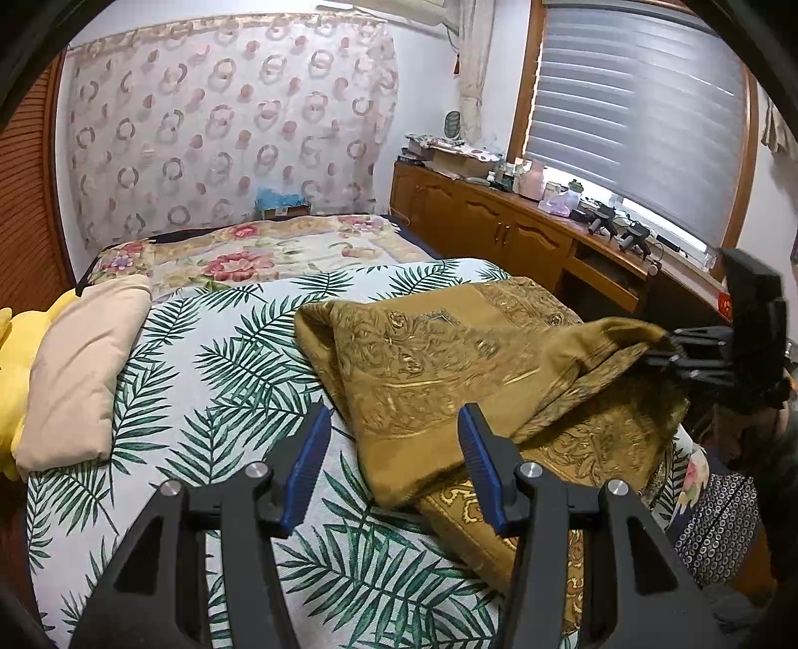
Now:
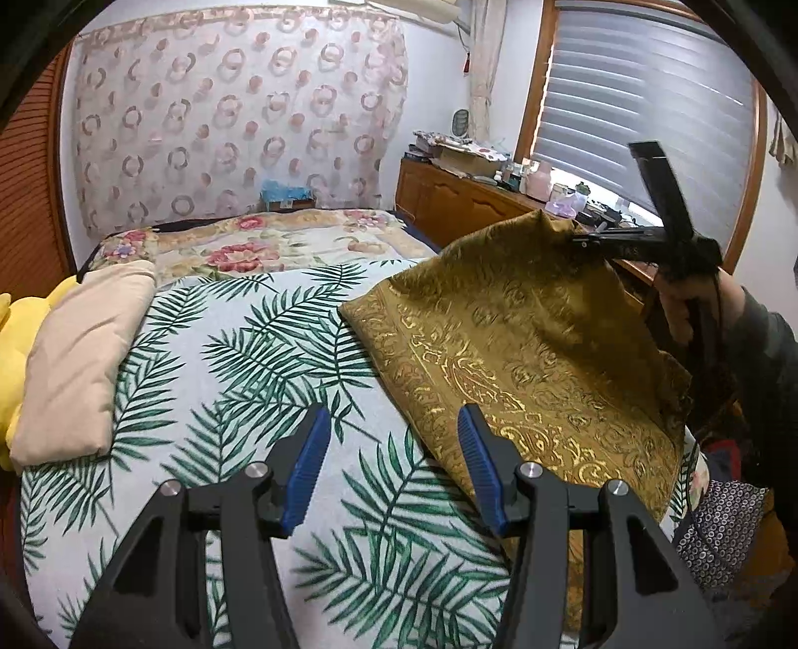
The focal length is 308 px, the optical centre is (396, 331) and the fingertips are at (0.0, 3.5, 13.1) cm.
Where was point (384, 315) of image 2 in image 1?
[373, 321]
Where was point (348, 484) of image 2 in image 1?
[329, 484]
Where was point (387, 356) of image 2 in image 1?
[374, 361]
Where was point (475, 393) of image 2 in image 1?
[464, 395]
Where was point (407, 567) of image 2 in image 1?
[385, 563]
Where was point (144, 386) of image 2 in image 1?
[141, 394]
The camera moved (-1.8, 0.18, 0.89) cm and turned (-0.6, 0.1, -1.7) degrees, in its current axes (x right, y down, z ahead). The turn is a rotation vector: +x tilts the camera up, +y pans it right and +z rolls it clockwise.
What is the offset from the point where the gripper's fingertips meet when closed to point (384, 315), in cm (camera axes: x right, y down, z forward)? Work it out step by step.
Match in image 1: (373, 321)
Lens distortion: too large to triangulate
Estimated depth ≈ 28.8 cm
Right of the camera = (x - centre x) · depth / focal length = (384 - 396) · 28.8 / 308 = -1.1 cm
Down from the camera = (y - centre y) · depth / focal length = (315 - 331) · 28.8 / 308 = -1.5 cm
From the fingertips = (right, down, depth) - fingertips = (-1.1, -1.5, 28.8) - (0.0, 3.5, 13.1) = (-1.1, -5.0, 15.7) cm
Between the fingers? no
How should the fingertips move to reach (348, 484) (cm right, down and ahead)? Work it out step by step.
Match in image 1: (329, 484)
Lens distortion: too large to triangulate
Estimated depth ≈ 18.0 cm
Right of the camera ≈ -3.1 cm
Down from the camera ≈ 9.9 cm
From the fingertips = (right, down, depth) - fingertips = (-3.1, 9.9, 18.0) - (0.0, 3.5, 13.1) = (-3.1, 6.4, 4.9) cm
Between the fingers? no
